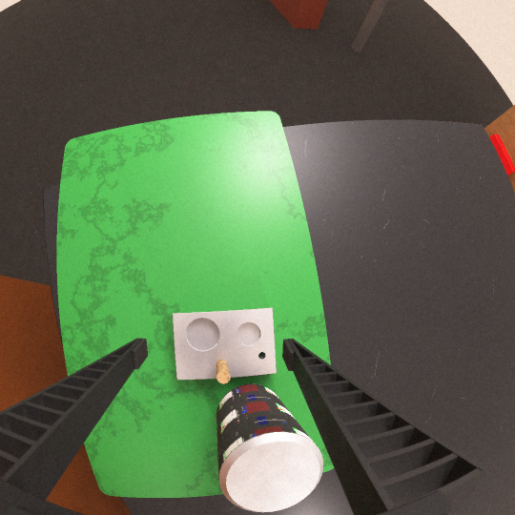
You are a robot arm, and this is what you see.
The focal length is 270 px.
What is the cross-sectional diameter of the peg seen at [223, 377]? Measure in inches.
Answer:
0.4
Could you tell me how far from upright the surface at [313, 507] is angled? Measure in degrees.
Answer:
90
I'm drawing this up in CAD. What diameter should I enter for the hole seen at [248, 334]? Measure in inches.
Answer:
0.9
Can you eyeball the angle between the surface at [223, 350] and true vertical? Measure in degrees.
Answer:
90
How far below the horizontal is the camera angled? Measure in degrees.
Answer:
76
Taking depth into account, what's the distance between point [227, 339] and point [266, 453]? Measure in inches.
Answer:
4.8
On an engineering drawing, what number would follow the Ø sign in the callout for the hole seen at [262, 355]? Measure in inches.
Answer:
0.3
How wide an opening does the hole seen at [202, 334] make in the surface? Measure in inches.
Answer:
1.2
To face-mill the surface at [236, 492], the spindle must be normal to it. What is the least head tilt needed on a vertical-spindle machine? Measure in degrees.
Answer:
1
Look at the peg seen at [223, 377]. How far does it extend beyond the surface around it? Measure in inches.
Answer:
1.9
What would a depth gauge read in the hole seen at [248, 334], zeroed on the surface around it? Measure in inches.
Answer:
0.2
